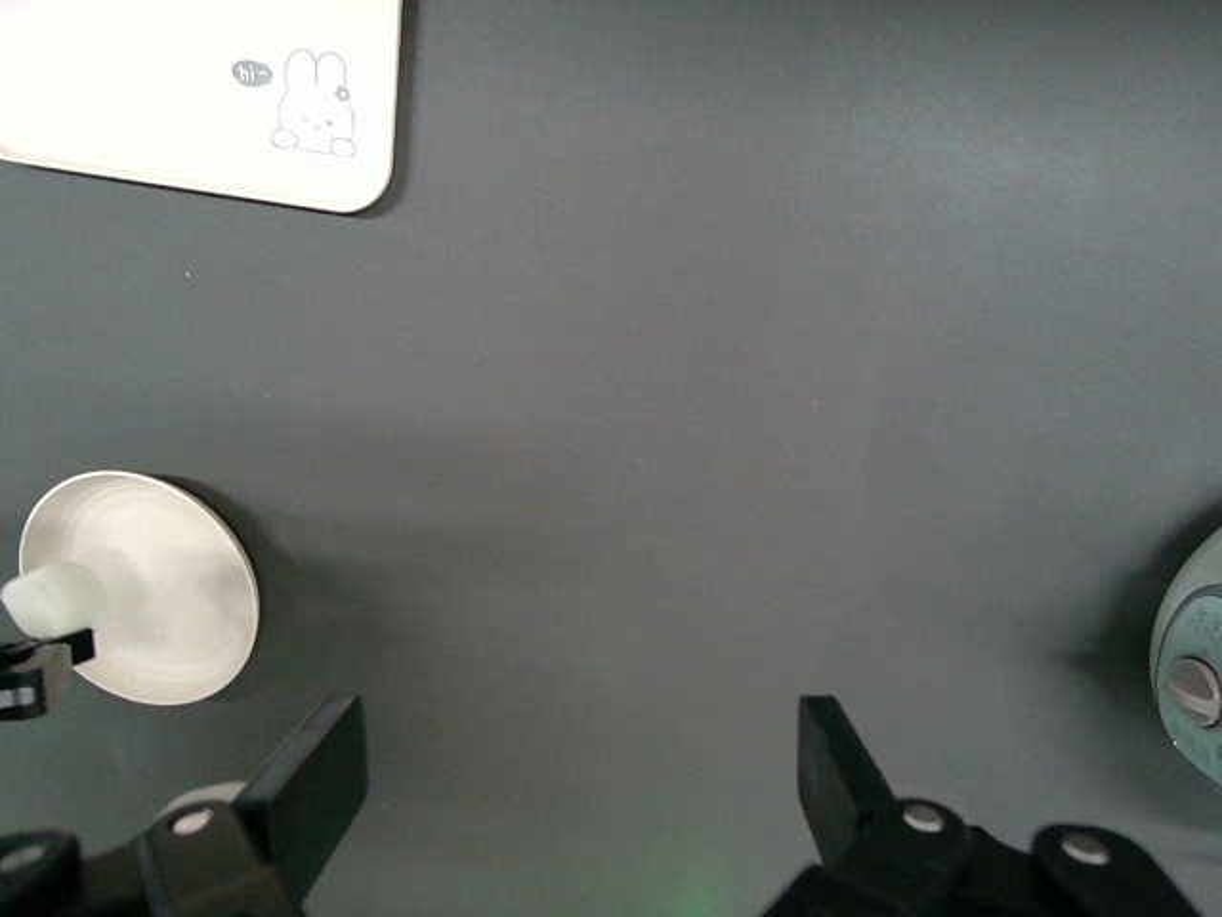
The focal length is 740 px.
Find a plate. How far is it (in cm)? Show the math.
Pixel: (176, 631)
Edge pixels: (83, 474), (208, 693)
Size in pixels = √((208 - 83)² + (693 - 474)²) = 252 px
Actual size ≈ 19.9 cm
Depth = focal length × actual size / size in pixels = 740 × 19.9 / 252 = 58.4 cm
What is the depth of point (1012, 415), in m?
0.490
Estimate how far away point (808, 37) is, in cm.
44.6
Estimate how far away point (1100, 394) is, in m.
0.480
